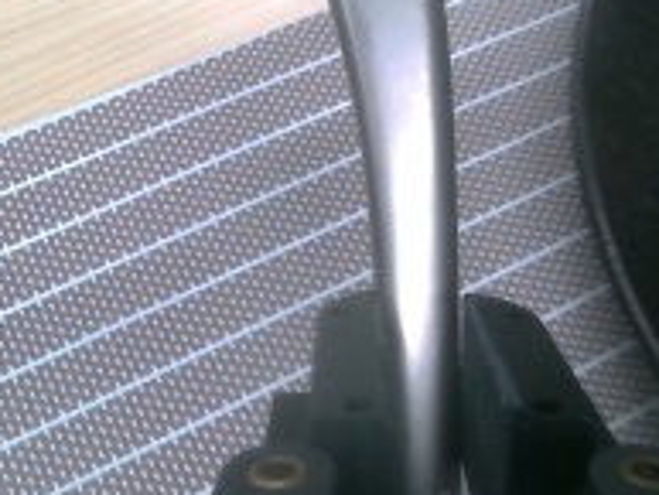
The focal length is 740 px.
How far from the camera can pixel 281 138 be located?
166mm

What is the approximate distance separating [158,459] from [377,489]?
0.076m

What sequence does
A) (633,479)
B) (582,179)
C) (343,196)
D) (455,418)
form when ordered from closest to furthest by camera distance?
(633,479) → (455,418) → (582,179) → (343,196)

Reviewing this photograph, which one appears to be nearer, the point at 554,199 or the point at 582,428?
the point at 582,428

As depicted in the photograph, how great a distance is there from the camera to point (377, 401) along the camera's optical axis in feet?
0.259

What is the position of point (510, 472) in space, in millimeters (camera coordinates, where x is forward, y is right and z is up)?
(75, 19, -23)

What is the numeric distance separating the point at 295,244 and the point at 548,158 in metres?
0.059

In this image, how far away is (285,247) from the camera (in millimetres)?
156

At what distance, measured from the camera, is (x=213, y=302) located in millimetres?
152

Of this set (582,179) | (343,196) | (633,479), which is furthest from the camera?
(343,196)

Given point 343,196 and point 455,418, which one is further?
point 343,196

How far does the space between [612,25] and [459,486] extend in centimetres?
10.2

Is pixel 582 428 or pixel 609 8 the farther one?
pixel 609 8

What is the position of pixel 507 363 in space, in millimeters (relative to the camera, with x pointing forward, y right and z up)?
(83, 20, -13)

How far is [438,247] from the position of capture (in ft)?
0.319

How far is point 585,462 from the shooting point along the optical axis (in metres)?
0.074

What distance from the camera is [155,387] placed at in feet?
0.475

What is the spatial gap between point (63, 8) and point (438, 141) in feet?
0.455

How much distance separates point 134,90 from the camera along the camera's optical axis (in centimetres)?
17.0

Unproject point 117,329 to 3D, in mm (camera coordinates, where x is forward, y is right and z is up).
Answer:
(149, -42, -17)

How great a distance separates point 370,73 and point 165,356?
76mm

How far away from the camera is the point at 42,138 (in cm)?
16.5

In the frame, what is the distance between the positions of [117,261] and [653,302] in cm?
10.5
